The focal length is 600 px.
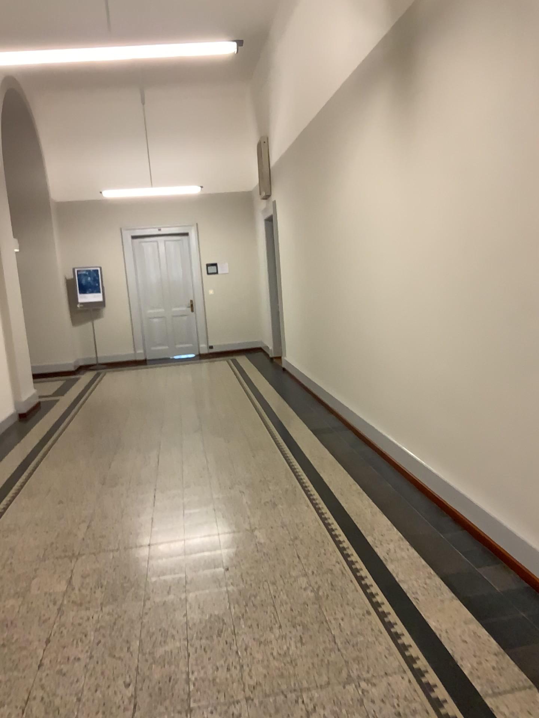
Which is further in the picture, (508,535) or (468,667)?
(508,535)

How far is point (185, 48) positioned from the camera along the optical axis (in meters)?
3.55

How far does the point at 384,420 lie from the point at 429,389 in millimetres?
984

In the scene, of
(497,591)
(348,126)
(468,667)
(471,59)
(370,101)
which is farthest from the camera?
(348,126)

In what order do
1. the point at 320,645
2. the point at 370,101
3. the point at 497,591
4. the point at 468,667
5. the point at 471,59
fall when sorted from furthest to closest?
the point at 370,101 > the point at 471,59 > the point at 497,591 > the point at 320,645 > the point at 468,667

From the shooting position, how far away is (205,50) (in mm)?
3611

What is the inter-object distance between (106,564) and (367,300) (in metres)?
2.79

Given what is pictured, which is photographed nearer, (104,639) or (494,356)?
(104,639)

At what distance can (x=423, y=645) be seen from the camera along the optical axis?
2379mm

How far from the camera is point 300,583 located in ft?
9.57

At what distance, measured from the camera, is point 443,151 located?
3.26 m

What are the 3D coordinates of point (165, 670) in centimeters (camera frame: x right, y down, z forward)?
(-40, 125, 235)

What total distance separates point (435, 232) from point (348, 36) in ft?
6.79

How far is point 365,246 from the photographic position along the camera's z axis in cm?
479

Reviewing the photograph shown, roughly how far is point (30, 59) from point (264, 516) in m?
3.01

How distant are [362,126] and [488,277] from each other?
2152 millimetres

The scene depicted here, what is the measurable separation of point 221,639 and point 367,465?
2311 millimetres

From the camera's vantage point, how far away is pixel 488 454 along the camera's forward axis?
122 inches

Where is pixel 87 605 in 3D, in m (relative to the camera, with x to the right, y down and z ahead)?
(-0.86, 1.21, 2.86)

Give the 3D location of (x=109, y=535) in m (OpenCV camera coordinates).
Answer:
(-0.96, 1.12, 3.62)

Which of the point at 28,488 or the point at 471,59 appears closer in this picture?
the point at 471,59

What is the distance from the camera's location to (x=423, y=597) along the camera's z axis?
2717 mm

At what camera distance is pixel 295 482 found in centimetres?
429
